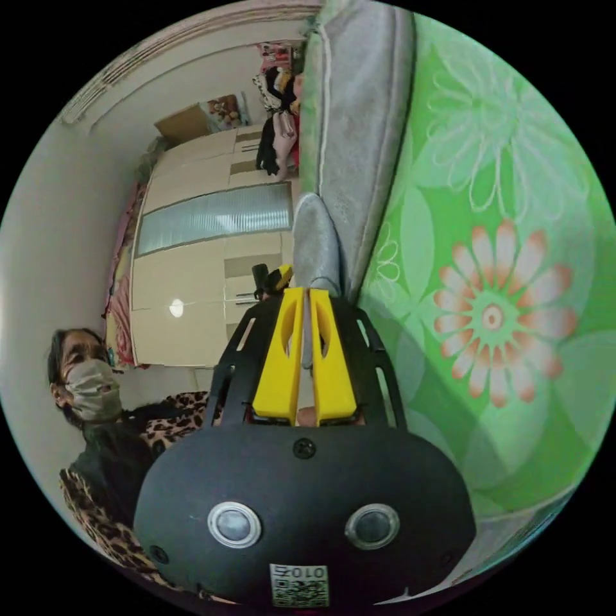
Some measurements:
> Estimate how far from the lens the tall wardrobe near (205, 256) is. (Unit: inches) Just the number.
52.0
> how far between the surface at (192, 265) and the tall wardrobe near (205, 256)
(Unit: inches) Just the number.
5.6
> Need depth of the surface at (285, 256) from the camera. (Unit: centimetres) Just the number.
134.8
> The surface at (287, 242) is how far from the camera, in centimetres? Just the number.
135.3
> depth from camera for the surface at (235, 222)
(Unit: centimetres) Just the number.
132.7
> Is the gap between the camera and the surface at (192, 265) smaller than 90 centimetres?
No
